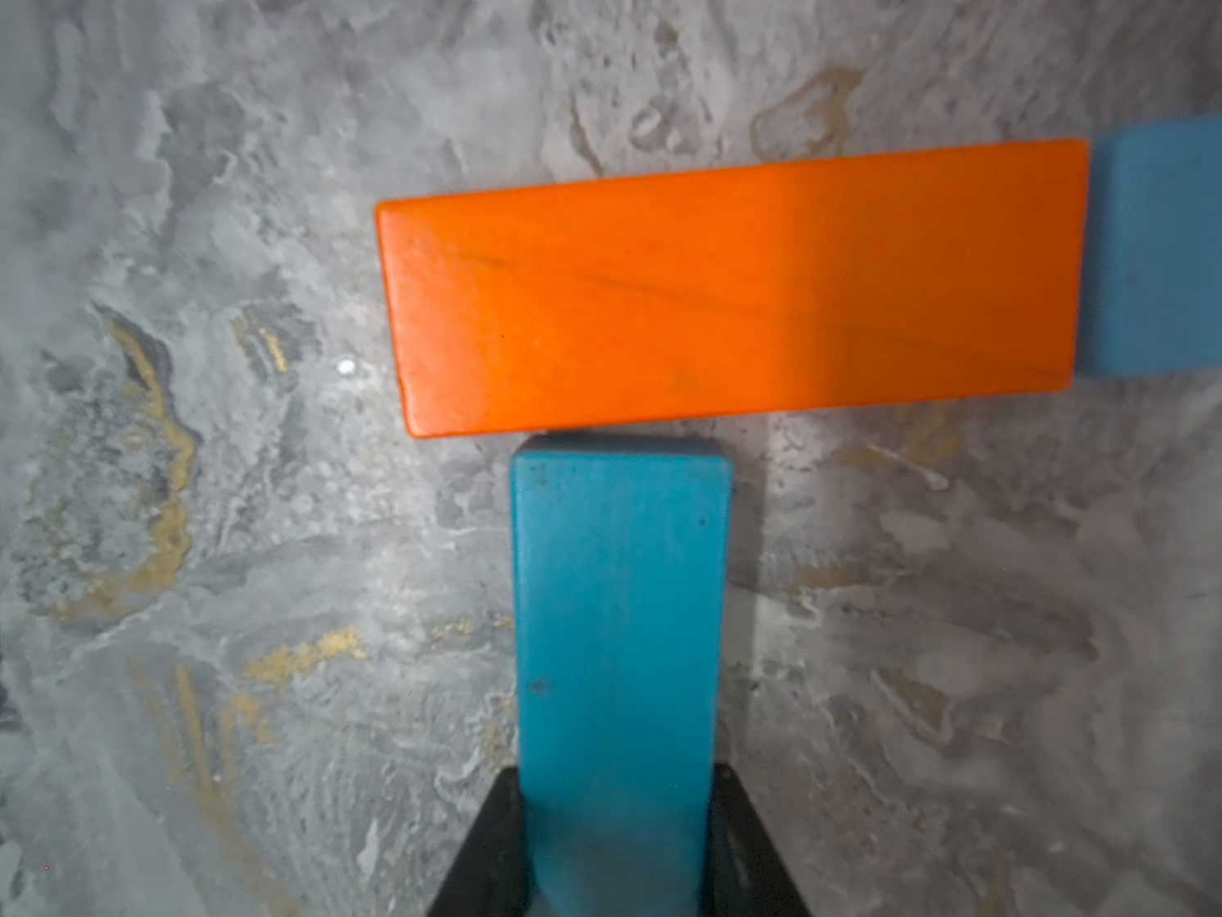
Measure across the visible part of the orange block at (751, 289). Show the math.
True span: about 8.8 cm
Edge pixels: (391, 318), (1080, 263)
Apparent span = sqrt((1080 - 391)^2 + (318 - 263)^2) = 691 px
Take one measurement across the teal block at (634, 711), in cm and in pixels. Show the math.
True span: about 2.9 cm
Edge pixels: (518, 711), (715, 711)
Apparent span = 715 - 518 = 197 px
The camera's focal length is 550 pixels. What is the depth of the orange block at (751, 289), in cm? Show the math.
Depth = focal length * true span / apparent span = 550 * 8.8 / 691 = 7.0 cm
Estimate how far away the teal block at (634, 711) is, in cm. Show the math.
Depth = focal length * true span / apparent span = 550 * 2.9 / 197 = 8.1 cm
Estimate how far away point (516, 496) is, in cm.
7.7
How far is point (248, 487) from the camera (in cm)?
9.2
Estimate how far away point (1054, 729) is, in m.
0.098
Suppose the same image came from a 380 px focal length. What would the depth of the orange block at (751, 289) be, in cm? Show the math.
Depth = focal length * true span / apparent span = 380 * 8.8 / 691 = 4.8 cm
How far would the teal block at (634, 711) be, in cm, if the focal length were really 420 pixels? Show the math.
Depth = focal length * true span / apparent span = 420 * 2.9 / 197 = 6.2 cm
